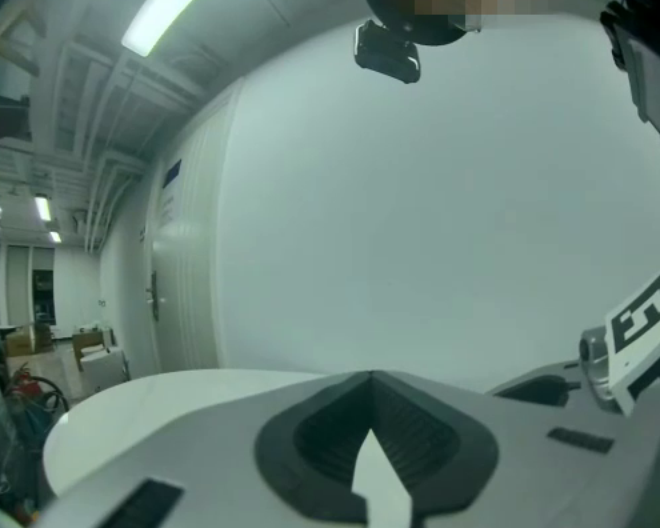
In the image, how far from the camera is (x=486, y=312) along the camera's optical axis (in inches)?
12.78

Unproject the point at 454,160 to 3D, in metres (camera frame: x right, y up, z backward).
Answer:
(0.255, 0.226, -0.351)

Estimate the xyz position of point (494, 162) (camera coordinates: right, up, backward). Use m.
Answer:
(0.335, 0.225, -0.314)

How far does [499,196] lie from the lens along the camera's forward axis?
31.5 centimetres

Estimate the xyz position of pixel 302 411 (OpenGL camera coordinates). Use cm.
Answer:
(-1.2, -5.3, -6.3)

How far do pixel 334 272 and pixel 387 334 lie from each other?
18.9 centimetres

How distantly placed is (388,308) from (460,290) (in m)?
0.160

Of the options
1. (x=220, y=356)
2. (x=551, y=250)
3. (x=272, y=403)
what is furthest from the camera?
(x=220, y=356)

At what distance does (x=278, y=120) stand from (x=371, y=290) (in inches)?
21.33

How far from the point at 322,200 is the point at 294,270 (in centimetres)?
18.8

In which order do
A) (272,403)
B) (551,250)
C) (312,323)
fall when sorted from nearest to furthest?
(272,403), (551,250), (312,323)

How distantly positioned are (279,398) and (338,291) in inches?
15.87

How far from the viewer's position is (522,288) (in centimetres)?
29.4

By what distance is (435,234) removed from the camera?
0.375 meters

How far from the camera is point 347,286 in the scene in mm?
463

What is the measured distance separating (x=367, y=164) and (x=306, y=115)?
24.1 cm

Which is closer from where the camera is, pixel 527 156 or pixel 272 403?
pixel 272 403

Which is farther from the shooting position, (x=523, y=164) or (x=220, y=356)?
(x=220, y=356)

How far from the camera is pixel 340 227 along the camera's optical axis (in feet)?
1.522

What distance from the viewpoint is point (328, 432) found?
0.066m

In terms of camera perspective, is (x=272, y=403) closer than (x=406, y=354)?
Yes

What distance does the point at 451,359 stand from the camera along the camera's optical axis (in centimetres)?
35.8

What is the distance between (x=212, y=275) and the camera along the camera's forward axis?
682 millimetres
